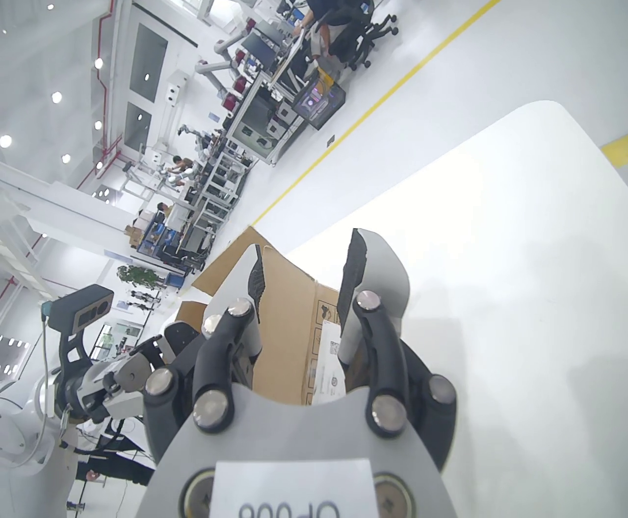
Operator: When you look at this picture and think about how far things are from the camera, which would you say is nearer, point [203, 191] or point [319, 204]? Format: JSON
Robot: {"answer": "point [319, 204]"}
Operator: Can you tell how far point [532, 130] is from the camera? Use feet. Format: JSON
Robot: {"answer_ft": 1.0}
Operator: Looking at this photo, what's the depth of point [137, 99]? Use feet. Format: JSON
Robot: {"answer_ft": 17.7}
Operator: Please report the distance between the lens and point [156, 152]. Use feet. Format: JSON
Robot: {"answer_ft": 18.8}
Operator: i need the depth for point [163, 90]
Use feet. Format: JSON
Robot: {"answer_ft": 17.4}
